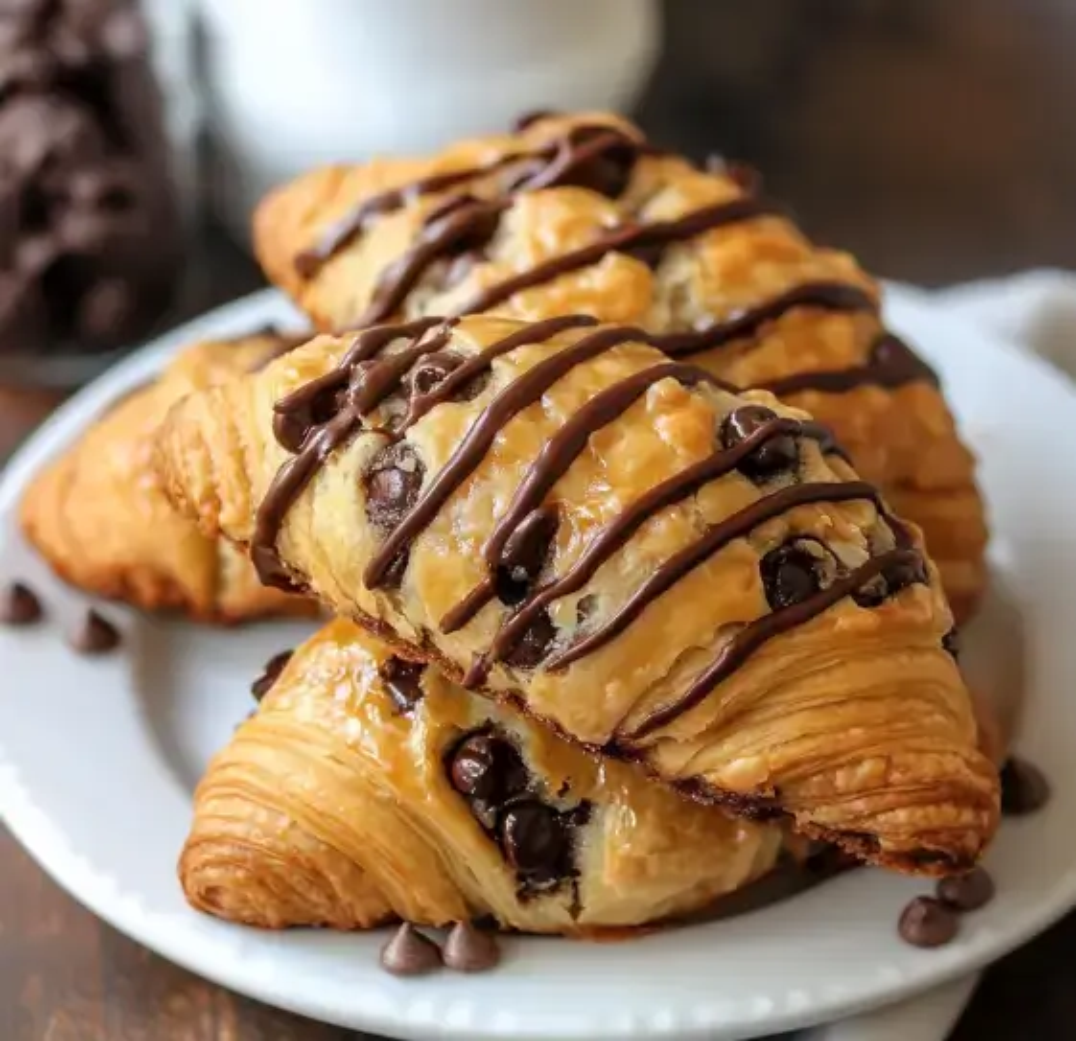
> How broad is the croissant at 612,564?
54 mm
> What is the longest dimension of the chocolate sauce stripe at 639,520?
54 mm
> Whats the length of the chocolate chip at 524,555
15 mm
